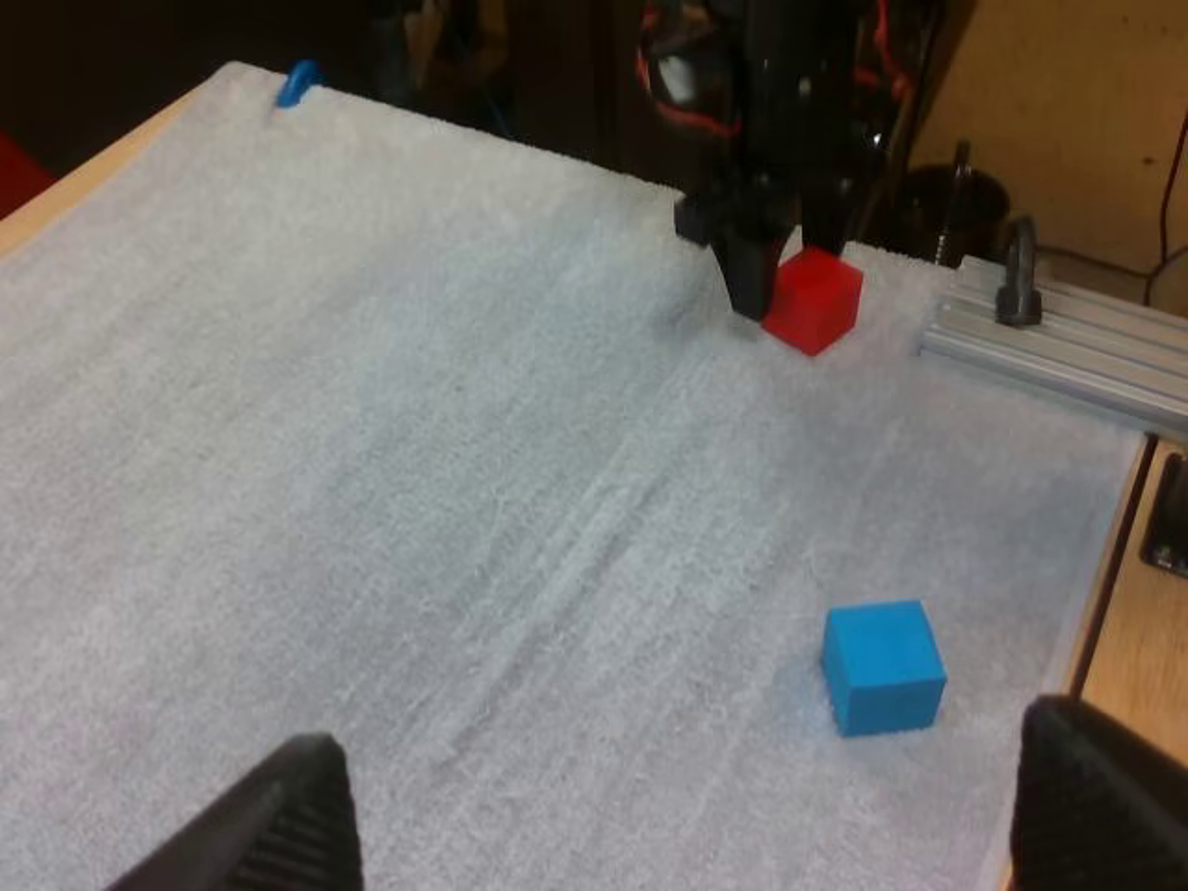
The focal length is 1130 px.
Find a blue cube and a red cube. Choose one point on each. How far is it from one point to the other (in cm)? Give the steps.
Blue cube: pixel (884, 669), depth ≈ 42.3 cm
Red cube: pixel (815, 303), depth ≈ 55.1 cm
Difference across the image ≈ 15.5 cm
Depth difference = 55.1 - 42.3 = 12.8 cm
Straight-line distance = √(difference across the image² + depth difference²) = √(15.5² + 12.8²) = 20.1 cm
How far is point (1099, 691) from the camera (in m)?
0.461
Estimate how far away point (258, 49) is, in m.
1.220
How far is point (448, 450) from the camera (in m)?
0.524
